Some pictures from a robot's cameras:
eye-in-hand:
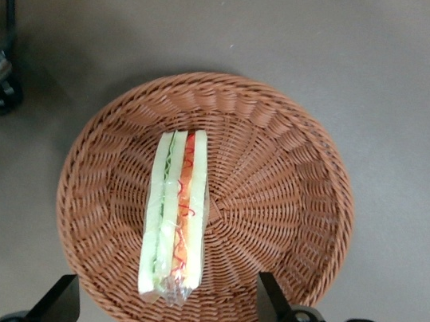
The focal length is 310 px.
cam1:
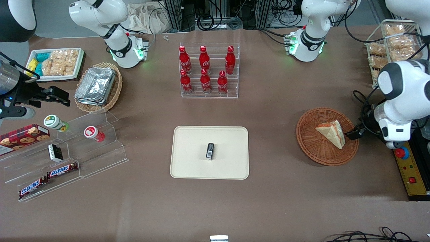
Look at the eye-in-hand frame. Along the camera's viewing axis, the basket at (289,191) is thirty-four centimetres out.
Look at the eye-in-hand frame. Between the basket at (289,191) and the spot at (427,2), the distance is twenty-four centimetres.
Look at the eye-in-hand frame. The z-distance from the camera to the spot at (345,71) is thirty-two centimetres.
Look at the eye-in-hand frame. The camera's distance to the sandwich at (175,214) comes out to twenty-six centimetres.
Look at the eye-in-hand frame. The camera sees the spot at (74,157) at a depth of twenty-nine centimetres.
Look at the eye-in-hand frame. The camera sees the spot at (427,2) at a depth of thirty-one centimetres.
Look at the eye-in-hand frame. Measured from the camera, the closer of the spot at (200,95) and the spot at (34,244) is the spot at (200,95).
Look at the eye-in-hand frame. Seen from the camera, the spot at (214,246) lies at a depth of thirty-five centimetres.
